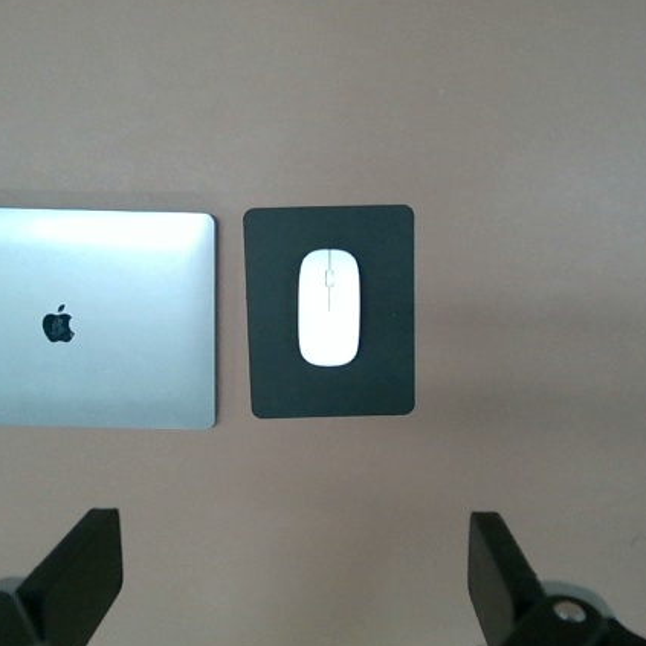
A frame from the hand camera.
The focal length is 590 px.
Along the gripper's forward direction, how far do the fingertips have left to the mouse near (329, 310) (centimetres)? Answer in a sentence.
Depth-wise, along the approach, the mouse near (329, 310) lies in front of the fingers by 40.4 centimetres.

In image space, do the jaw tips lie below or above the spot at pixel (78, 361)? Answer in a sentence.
In the image, the jaw tips are below the spot at pixel (78, 361).

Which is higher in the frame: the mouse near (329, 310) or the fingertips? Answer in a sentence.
The mouse near (329, 310) is higher in the frame.

